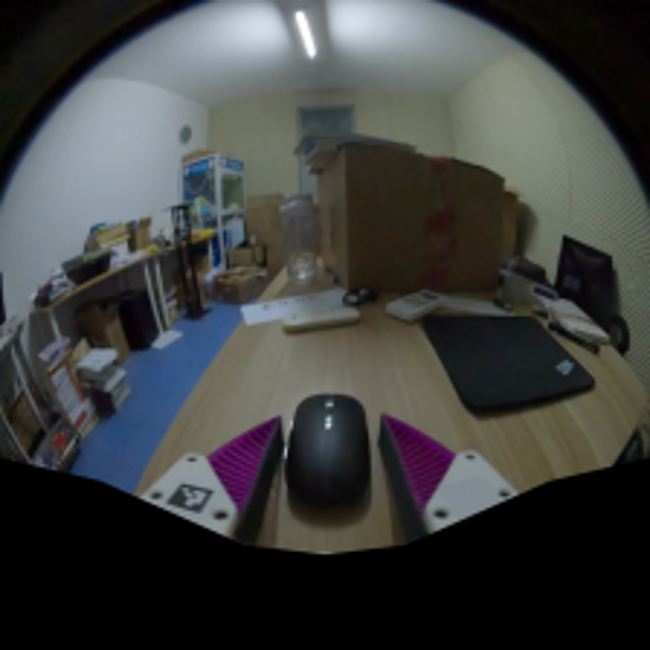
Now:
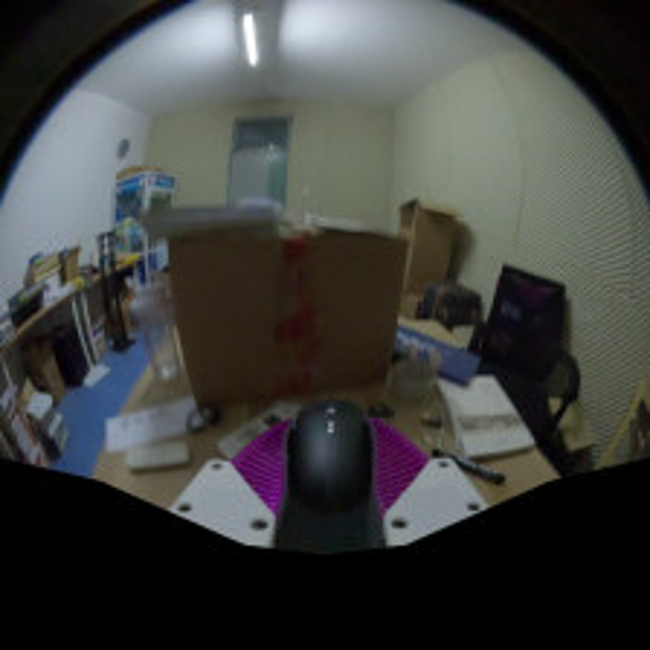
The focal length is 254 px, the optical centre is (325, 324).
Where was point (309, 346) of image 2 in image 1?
[448, 241]
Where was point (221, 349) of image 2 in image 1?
[385, 233]
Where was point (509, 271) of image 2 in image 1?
[569, 242]
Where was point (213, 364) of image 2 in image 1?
[375, 246]
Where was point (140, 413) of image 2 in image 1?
[285, 299]
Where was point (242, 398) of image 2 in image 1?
[392, 286]
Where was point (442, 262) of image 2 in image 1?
[510, 239]
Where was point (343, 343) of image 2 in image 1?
[471, 245]
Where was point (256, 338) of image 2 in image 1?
[413, 226]
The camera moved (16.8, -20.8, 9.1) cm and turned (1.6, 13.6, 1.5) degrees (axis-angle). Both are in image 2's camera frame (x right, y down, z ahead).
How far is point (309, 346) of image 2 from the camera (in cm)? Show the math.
In image 1: (448, 241)
Lens distortion: too large to triangulate
Depth by eye ≈ 44.3 cm
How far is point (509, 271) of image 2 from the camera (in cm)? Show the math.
In image 1: (569, 242)
Lens distortion: too large to triangulate
Depth by eye ≈ 110.2 cm
